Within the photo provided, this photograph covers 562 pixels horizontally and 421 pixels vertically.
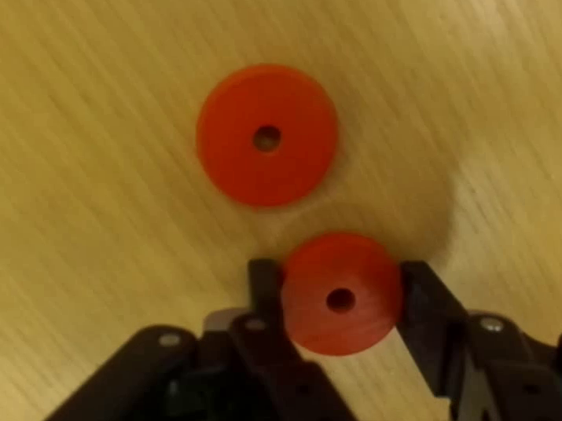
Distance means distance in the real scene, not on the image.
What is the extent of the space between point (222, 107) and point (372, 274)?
0.195ft

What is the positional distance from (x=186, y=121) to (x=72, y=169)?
0.034 m

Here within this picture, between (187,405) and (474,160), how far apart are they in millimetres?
98

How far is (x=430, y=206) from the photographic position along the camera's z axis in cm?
16.2

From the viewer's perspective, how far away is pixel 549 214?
16.5 centimetres

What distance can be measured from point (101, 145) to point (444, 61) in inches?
3.57

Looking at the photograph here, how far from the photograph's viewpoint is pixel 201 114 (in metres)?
0.142

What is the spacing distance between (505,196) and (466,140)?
0.020 meters

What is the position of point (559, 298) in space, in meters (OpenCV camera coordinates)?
(0.081, 0.026, 0.175)

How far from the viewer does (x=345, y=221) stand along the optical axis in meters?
0.162

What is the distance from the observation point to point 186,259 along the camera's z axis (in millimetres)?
162

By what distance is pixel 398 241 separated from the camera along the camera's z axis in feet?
0.543

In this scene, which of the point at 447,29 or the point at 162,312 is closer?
the point at 447,29

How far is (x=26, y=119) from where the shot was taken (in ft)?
0.478

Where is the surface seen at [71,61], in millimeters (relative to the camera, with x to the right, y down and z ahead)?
(-53, -38, 142)

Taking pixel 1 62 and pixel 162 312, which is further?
pixel 162 312

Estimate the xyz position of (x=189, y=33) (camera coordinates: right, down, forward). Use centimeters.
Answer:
(-2.3, -4.4, 14.2)

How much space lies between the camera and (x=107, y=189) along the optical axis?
15.4cm

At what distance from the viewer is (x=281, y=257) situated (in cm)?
16.4
